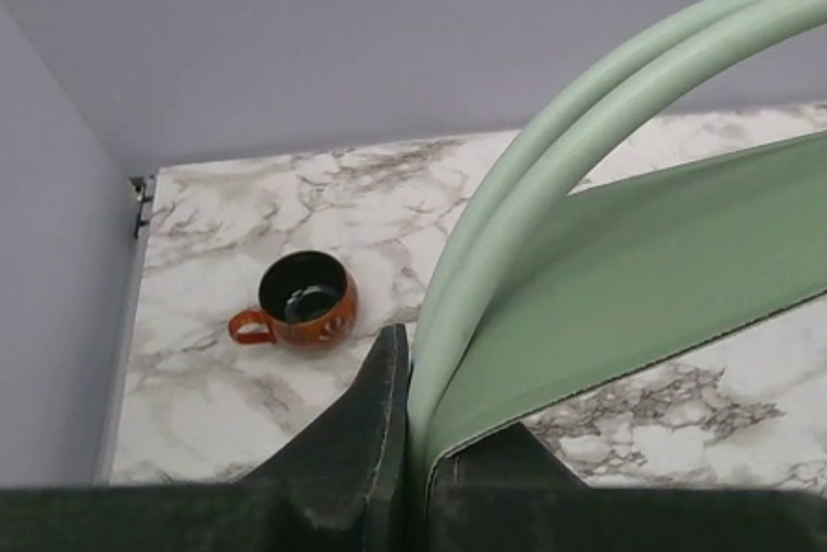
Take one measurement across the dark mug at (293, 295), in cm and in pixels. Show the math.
Real size ≈ 7.9 cm
Edge pixels: (293, 253), (293, 344)
Apparent size = 344 - 253 = 91 px
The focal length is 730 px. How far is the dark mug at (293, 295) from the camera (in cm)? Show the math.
Depth = focal length · real size / apparent size = 730 · 7.9 / 91 = 63.4 cm
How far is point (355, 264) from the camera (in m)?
0.68
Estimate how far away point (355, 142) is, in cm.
75.9
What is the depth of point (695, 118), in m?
0.76
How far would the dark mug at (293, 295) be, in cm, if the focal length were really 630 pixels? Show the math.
Depth = focal length · real size / apparent size = 630 · 7.9 / 91 = 54.7 cm
